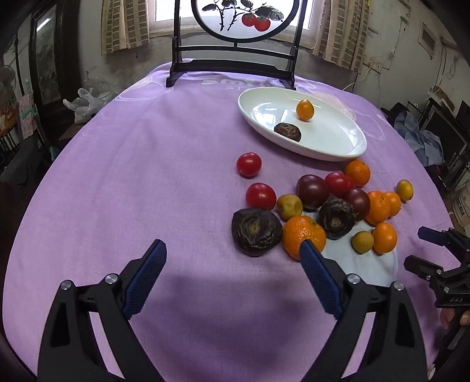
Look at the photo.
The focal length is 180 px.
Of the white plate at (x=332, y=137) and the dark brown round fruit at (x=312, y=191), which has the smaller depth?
dark brown round fruit
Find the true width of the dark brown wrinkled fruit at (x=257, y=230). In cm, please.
4.4
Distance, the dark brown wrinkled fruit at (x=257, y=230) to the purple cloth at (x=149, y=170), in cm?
15.0
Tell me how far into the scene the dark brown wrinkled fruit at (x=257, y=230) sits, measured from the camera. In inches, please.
6.0
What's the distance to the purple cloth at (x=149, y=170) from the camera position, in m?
0.208
